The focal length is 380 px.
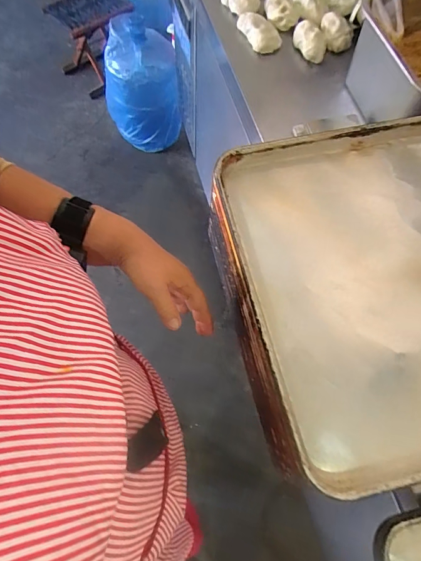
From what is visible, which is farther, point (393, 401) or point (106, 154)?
point (106, 154)

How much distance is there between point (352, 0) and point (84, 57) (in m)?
1.30

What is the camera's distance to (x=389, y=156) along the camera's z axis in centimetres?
52.6

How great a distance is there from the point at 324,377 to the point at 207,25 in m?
0.82

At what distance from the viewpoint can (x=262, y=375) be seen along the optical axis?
0.41 m

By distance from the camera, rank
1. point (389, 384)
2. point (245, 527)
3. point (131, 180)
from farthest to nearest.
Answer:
point (131, 180) > point (245, 527) > point (389, 384)

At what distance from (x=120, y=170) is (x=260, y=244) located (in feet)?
4.28

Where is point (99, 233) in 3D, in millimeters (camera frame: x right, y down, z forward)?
(-121, -51, 412)

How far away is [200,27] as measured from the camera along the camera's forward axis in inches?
35.38

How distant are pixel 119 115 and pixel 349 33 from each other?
967mm

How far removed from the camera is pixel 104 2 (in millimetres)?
1508

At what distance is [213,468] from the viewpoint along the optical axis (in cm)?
119.6

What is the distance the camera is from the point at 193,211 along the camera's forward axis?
161.2 cm

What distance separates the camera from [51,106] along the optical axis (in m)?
1.76

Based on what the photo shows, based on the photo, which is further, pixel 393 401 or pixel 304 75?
pixel 304 75

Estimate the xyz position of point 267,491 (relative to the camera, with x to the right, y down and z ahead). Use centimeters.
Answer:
(17.4, 64.3, 115.4)

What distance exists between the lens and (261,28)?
771 millimetres

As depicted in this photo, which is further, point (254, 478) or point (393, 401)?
point (254, 478)

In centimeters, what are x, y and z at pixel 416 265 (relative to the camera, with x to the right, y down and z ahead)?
(25.1, -1.9, 46.1)

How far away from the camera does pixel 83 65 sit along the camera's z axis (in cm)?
173.6

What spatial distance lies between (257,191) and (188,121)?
99.4cm

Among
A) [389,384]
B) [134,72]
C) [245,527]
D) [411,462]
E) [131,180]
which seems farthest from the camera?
[131,180]

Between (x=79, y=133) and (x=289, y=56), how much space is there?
1158mm
